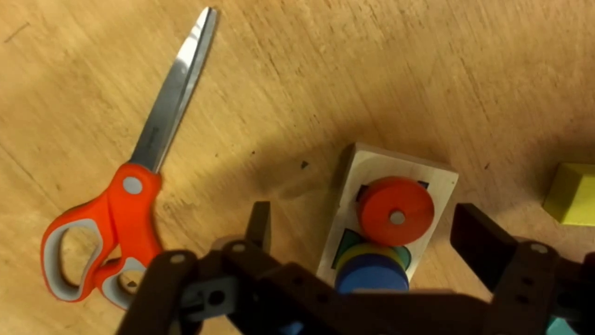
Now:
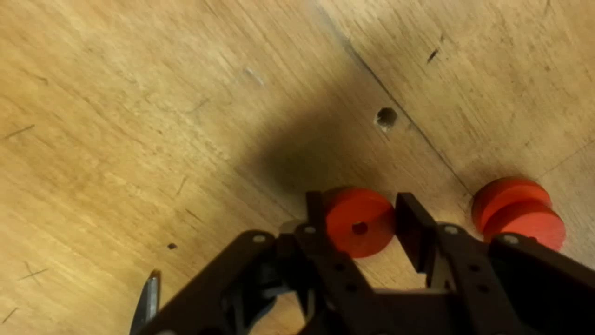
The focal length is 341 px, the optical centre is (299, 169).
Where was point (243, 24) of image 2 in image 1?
out of view
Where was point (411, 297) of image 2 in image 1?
on the gripper
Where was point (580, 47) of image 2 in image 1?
out of view
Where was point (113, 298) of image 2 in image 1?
[151, 40]
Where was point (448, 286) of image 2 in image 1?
on the gripper
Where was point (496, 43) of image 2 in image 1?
out of view
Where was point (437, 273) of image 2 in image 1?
on the gripper
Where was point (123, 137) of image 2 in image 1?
out of view
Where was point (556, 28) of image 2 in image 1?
out of view
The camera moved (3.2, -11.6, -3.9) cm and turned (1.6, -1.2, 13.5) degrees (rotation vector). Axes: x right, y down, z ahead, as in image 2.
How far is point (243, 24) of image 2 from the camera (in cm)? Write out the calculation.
In image 1: out of view, so can't triangulate
Depth by eye ≈ 14.4 cm
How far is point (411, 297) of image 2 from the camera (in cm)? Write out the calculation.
In image 1: it moves with the camera, so can't triangulate
Depth by eye ≈ 9.4 cm
